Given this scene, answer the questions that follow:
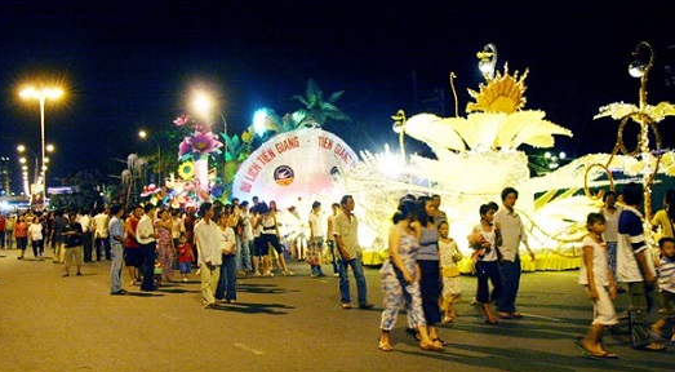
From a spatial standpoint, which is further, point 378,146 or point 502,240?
point 378,146

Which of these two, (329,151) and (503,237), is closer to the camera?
(503,237)

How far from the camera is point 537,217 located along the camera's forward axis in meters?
18.2

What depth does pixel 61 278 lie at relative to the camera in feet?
62.7

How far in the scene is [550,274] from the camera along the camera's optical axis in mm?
17191

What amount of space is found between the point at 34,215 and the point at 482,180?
2132 centimetres

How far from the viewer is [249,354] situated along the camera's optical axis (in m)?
8.74

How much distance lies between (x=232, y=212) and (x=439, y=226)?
7.98 metres

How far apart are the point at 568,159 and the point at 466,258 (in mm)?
22574

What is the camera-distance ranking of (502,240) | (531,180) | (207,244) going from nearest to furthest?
(502,240)
(207,244)
(531,180)

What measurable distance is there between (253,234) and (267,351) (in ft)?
32.7

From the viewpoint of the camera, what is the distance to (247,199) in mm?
25323

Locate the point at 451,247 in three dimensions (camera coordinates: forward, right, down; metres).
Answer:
(10.85, 1.51, 0.82)

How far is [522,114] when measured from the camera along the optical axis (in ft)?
59.2

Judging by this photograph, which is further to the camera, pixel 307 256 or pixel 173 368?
pixel 307 256

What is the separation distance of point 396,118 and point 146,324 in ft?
39.8

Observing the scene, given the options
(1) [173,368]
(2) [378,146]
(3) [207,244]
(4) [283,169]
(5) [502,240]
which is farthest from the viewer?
(2) [378,146]

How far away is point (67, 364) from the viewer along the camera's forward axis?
8.39 m

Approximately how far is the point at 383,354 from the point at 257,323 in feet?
9.70

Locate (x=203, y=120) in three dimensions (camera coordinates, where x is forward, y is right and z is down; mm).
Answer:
(30417, -5017, -2437)

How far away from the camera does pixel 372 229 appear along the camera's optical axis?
20569mm

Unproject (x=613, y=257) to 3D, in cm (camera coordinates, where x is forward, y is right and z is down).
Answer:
(1058, 359, 93)

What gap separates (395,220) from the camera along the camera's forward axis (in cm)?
903
